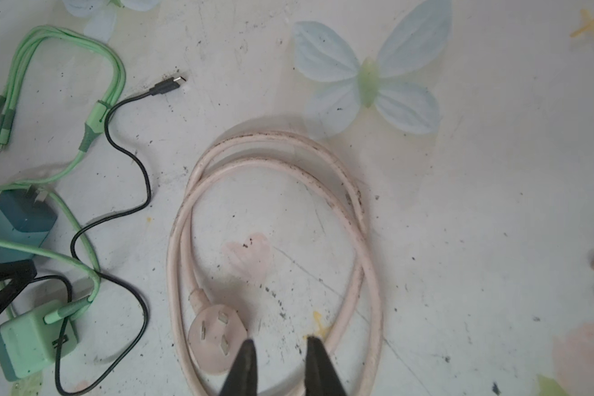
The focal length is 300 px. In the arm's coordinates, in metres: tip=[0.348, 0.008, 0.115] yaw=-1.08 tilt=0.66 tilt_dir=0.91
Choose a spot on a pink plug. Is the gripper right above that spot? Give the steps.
Pink plug: pixel (215, 329)
Where the gripper would land: (326, 286)
Offset right in the picture ≈ -0.064 m
Offset up in the picture ≈ -0.022 m
Picture right, in the arm's axes = (cos(yaw), sin(yaw)) = (cos(-1.08), sin(-1.08)) = (0.471, -0.882)
Picture up, in the arm's axes = (-sin(yaw), cos(yaw)) = (0.882, 0.471)
Move = offset right * picture right + offset up * picture up = -0.064 * (0.471, -0.882) + (-0.022) * (0.882, 0.471) = (-0.050, 0.046) m
Target = tip + move = (0.348, 0.008) + (-0.050, 0.046) = (0.298, 0.054) m
Length of the move = sqrt((-0.050)^2 + 0.046^2) = 0.068 m
Lined up (within 0.02 m)? 0.068 >= 0.02, so no
